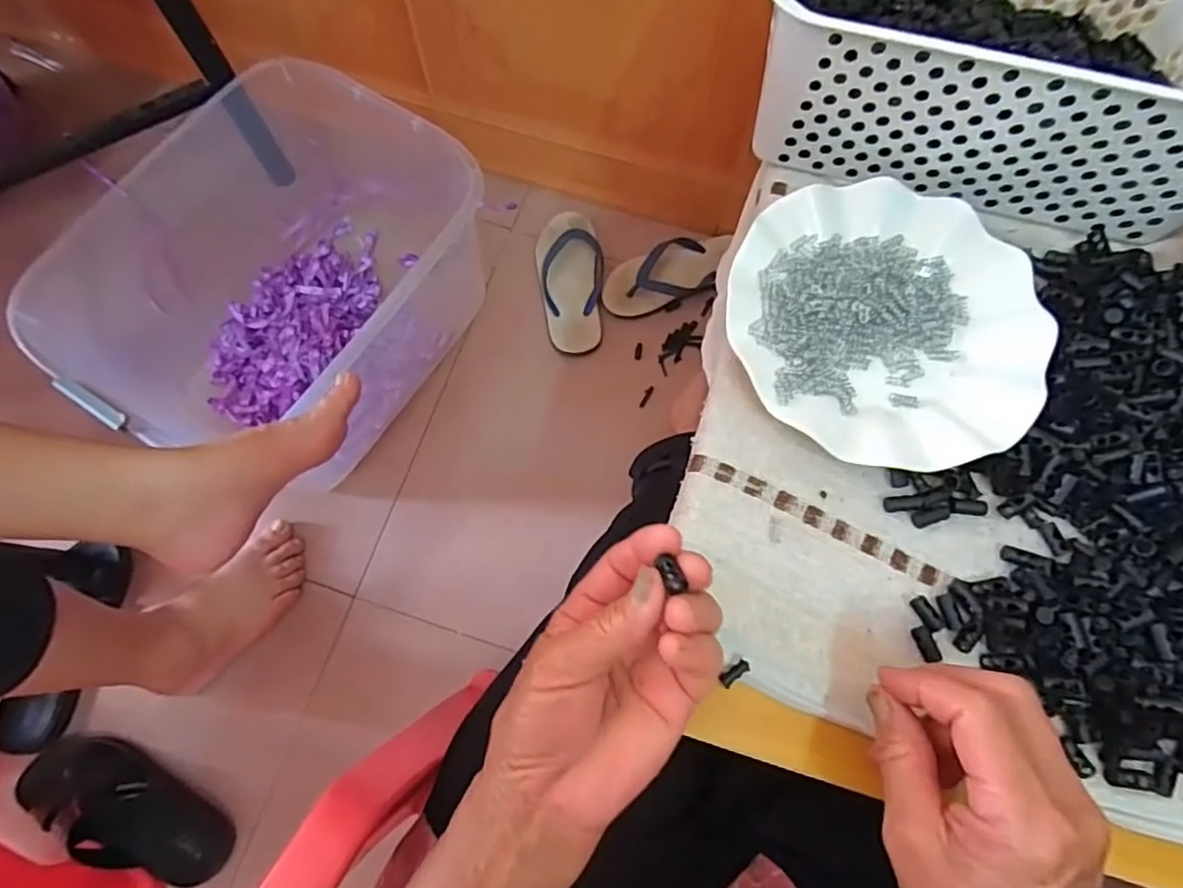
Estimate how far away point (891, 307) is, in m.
0.363
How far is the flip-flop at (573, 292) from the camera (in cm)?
94.3
